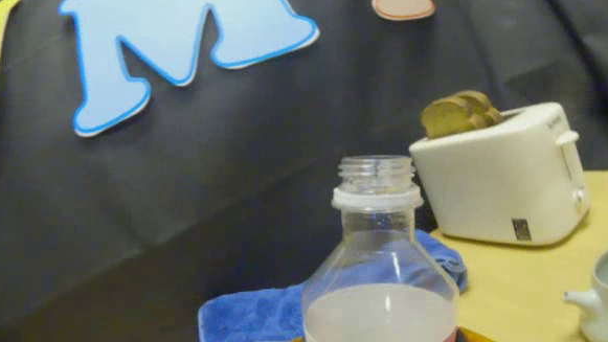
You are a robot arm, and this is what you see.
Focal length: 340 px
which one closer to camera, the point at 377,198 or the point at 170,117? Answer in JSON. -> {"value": "point at 377,198"}
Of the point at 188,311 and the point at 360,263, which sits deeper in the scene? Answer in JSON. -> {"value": "point at 188,311"}
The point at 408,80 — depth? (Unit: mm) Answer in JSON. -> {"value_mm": 451}
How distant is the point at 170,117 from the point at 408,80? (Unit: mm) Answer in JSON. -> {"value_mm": 332}
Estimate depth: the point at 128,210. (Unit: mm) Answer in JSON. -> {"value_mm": 389}
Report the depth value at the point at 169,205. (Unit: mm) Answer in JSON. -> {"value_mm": 397}
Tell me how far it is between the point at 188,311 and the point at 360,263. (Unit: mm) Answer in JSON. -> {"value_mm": 388}
